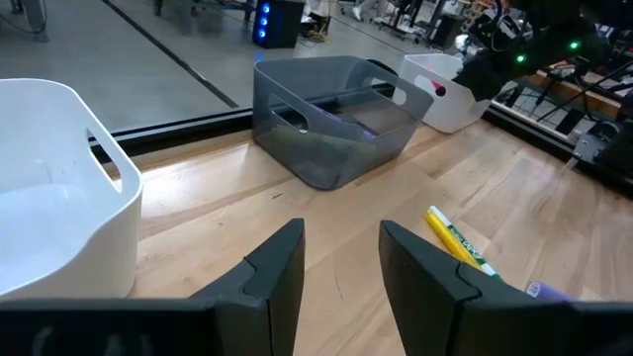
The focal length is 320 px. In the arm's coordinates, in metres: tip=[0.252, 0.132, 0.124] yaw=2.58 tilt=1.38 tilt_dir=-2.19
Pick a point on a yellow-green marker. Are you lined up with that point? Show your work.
Yellow-green marker: at (465, 241)
Where the gripper would land, going straight down: below the picture
Gap right in the picture ≈ 0.164 m
Gap up in the picture ≈ 0.149 m
Picture right, in the arm's axes = (cos(yaw), sin(yaw)) = (cos(2.58), sin(2.58)) = (-0.846, 0.533)
Picture up, in the arm's axes = (-sin(yaw), cos(yaw)) = (-0.533, -0.846)
Move = gap right × picture right + gap up × picture up = 0.164 × (-0.846, 0.533) + 0.149 × (-0.533, -0.846) = (-0.218, -0.039) m
New position = tip + move = (0.252, 0.132) + (-0.218, -0.039) = (0.034, 0.093) m
Distance to move = √((-0.218)² + (-0.039)²) = 0.221 m
Lined up (within 0.02 m)? 0.221 ≥ 0.02, so no
